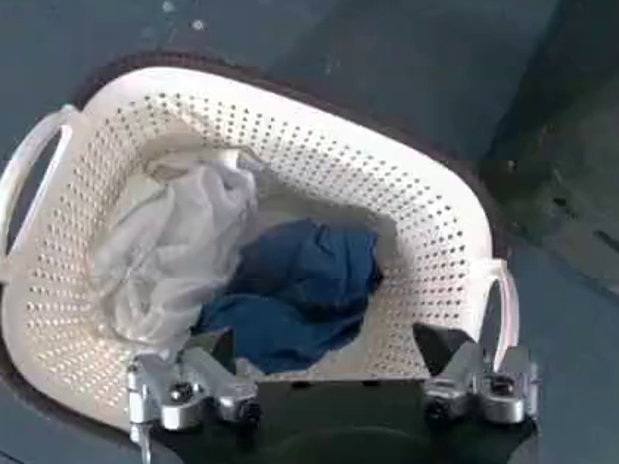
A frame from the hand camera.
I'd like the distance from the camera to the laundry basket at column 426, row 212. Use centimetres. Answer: 48.2 cm.
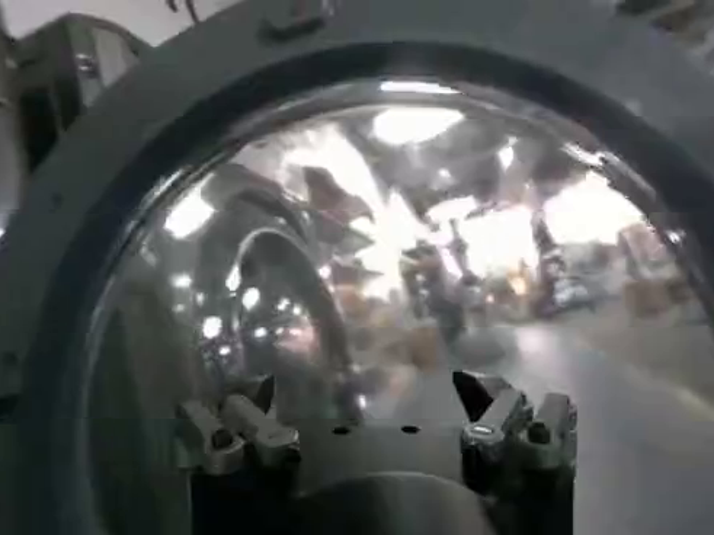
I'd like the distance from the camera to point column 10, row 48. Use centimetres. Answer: 43.1 cm.
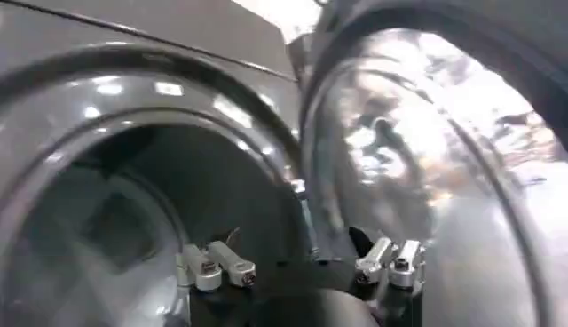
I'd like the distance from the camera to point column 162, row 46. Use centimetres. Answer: 40.4 cm.
